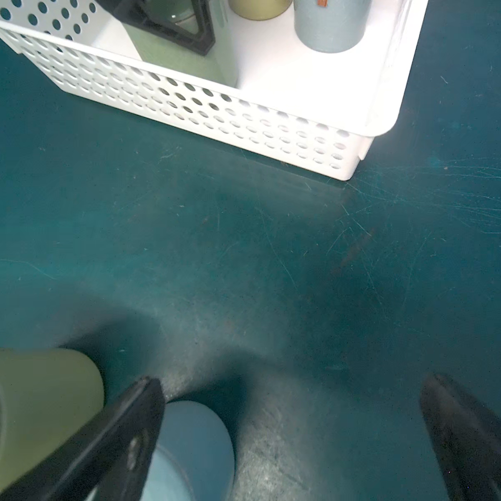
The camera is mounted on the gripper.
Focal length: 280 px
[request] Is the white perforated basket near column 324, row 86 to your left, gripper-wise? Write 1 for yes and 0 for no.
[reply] 0
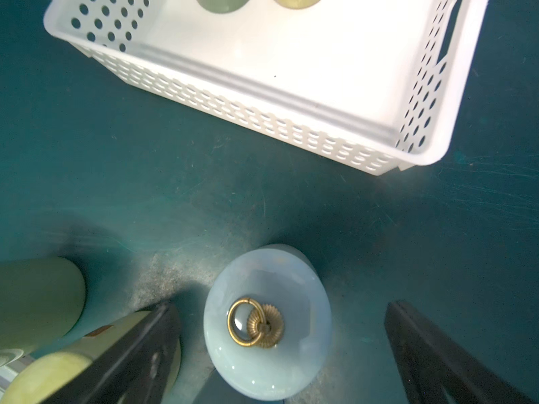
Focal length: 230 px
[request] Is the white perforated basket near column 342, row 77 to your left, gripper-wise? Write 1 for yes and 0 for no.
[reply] 0
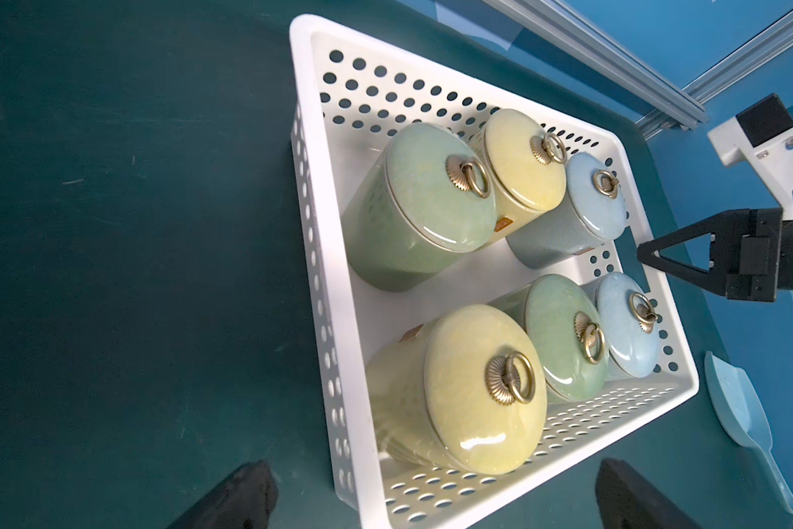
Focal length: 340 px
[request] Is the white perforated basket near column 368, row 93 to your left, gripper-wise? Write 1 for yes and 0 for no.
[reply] 1
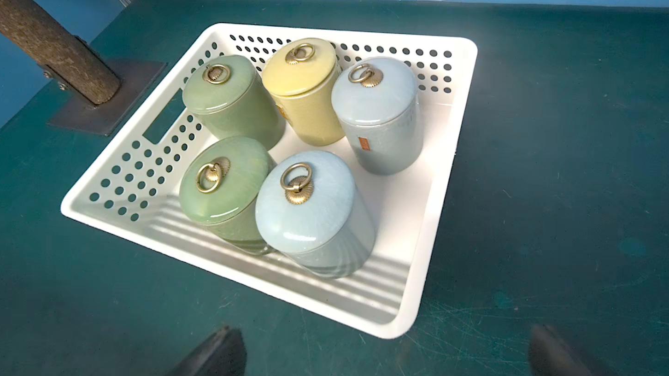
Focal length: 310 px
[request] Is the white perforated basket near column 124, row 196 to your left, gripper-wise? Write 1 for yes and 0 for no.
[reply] 1
